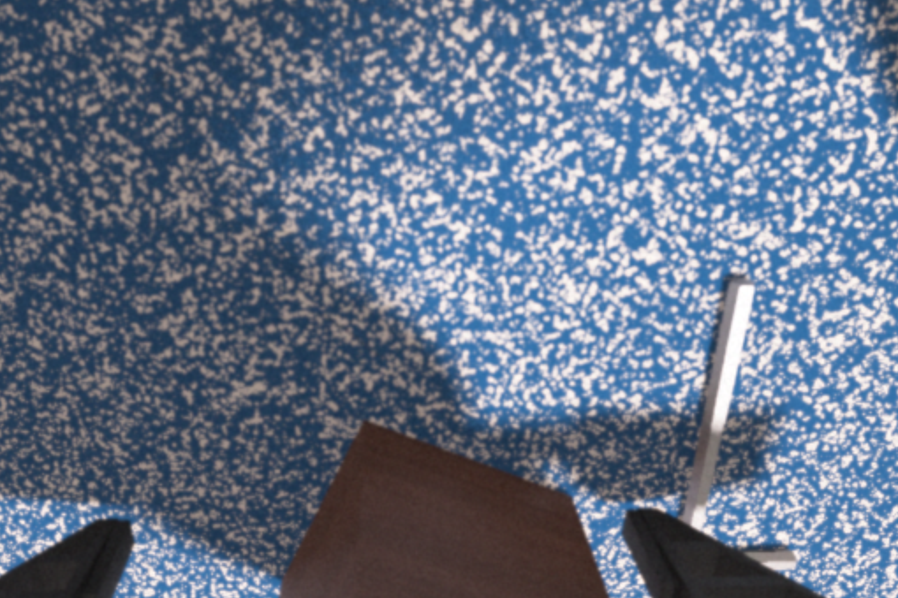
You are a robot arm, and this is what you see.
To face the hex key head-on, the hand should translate 5.9 cm right and 2.1 cm up.
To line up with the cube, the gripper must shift right.
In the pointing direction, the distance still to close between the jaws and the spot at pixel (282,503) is 0.8 cm.
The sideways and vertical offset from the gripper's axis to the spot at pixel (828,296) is 7.4 cm right and 4.2 cm up.
